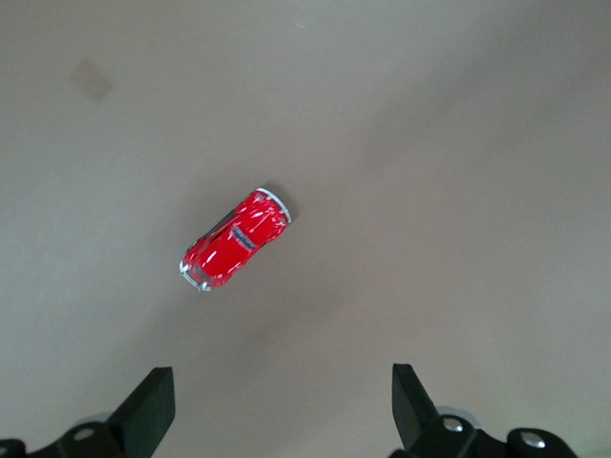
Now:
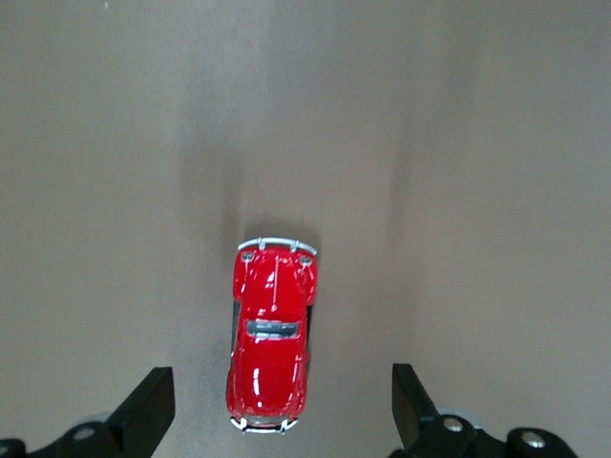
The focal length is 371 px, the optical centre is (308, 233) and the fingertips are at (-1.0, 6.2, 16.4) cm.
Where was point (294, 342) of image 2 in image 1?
[246, 254]
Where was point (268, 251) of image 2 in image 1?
[270, 203]
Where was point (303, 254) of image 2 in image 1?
[284, 217]
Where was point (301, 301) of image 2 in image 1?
[265, 238]
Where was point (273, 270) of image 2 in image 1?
[265, 214]
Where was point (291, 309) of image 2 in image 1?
[259, 238]
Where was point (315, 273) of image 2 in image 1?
[282, 231]
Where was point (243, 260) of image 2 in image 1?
[255, 198]
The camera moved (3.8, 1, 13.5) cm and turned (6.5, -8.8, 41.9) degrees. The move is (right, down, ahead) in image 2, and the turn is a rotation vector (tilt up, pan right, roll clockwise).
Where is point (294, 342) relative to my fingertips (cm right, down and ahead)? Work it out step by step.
Same point in image 1: (246, 254)
Lens distortion: small
With the camera's turn undone = (246, 254) rotated by (-6.5, 8.8, -41.9) degrees = (343, 309)
Disparity in x = 343 - 294 = 49 px
Pixels from centre = 343 - 308 = 35 px
Depth = (focal length * move right - pixels from centre * move ahead) / disparity = (371 * 3.8 - 35 * 13.5) / 49 = (1409.8 - 472.5) / 49 = 937.3 / 49 = 19.1 cm
Right of the camera = (x - centre x) * depth / focal length = (294 - 308) * 19.1 / 371 = -0.7 cm
Down from the camera = (y - centre y) * depth / focal length = (342 - 233) * 19.1 / 371 = 5.6 cm
Offset = (right, down, depth) - fingertips = (-0.7, 5.6, 19.1) - (-1.0, 6.2, 16.4) = (0.3, -0.6, 2.7) cm
Is that point where the fingertips would close? no
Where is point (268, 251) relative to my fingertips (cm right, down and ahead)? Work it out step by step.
Same point in image 1: (270, 203)
Lens distortion: small
With the camera's turn undone = (270, 203) rotated by (-6.5, 8.8, -41.9) degrees = (327, 255)
Disparity in x = 327 - 268 = 59 px
Pixels from centre = 327 - 308 = 19 px
Depth = (focal length * move right - pixels from centre * move ahead) / disparity = (371 * 3.8 - 19 * 13.5) / 59 = (1409.8 - 256.5) / 59 = 1153.3 / 59 = 19.5 cm
Right of the camera = (x - centre x) * depth / focal length = (268 - 308) * 19.5 / 371 = -2.1 cm
Down from the camera = (y - centre y) * depth / focal length = (251 - 233) * 19.5 / 371 = 0.9 cm
Offset = (right, down, depth) - fingertips = (-2.1, 0.9, 19.5) - (-1.0, 6.2, 16.4) = (-1.1, -5.3, 3.1) cm
Is that point where the fingertips would close? no
